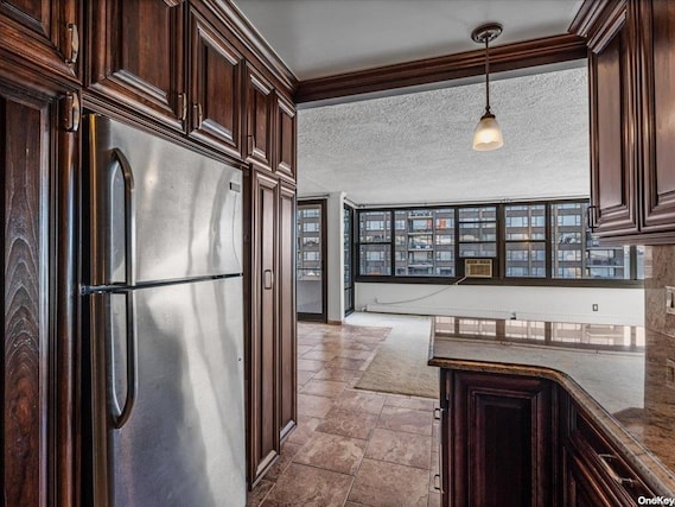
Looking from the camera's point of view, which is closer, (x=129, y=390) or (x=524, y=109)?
(x=129, y=390)

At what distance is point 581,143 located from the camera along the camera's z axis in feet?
11.6

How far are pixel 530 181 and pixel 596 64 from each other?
12.9 feet

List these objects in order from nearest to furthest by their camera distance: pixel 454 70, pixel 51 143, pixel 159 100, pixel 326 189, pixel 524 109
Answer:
pixel 51 143, pixel 159 100, pixel 454 70, pixel 524 109, pixel 326 189

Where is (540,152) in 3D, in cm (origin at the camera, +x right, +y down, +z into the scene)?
(210, -105, 385)

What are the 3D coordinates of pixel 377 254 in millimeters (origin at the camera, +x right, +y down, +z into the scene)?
(842, 23, 7726)

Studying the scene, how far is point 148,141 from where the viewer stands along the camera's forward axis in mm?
1175

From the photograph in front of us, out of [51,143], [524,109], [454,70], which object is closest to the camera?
[51,143]

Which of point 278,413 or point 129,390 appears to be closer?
point 129,390

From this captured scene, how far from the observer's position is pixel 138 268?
1115 millimetres

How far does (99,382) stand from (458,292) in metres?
6.86

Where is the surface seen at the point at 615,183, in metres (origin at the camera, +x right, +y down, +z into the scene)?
(1.17, -0.30, 1.58)

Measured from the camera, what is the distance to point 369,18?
1.65 meters

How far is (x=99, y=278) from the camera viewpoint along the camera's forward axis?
39.2 inches

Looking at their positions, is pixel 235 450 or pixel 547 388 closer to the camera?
pixel 547 388

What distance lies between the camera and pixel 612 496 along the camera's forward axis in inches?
36.1

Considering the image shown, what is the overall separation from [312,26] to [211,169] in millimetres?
848

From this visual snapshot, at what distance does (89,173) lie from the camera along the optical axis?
0.99m

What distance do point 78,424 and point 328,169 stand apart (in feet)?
12.9

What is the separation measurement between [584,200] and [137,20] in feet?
23.9

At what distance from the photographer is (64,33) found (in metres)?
0.93

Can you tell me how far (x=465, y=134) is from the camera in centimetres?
322

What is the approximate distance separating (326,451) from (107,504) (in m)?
1.59
